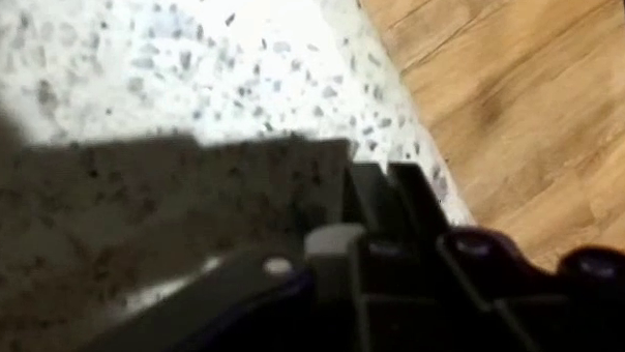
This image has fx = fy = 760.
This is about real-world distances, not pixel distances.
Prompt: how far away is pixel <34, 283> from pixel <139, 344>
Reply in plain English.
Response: A straight line from pixel <139, 344> to pixel <34, 283> would be 0.072 metres long.

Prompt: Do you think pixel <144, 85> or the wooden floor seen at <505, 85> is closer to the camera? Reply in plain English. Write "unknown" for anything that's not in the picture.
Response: Of pixel <144, 85> and the wooden floor seen at <505, 85>, the camera is closer to pixel <144, 85>.

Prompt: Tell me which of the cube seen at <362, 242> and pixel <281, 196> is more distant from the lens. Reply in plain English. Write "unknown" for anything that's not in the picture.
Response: unknown

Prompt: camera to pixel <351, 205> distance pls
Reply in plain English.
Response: Pixel <351, 205> has a depth from the camera of 0.158 metres.

